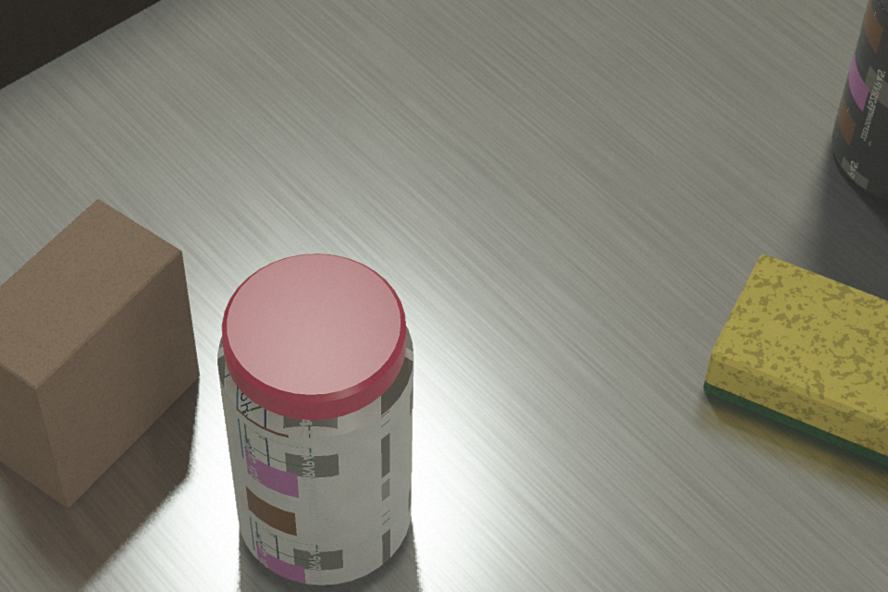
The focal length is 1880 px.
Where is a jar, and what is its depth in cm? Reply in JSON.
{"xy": [318, 416], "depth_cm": 65.7}
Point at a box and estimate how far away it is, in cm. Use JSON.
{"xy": [91, 350], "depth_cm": 72.4}
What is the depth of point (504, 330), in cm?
83.4
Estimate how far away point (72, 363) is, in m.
0.717
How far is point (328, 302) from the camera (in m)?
0.674
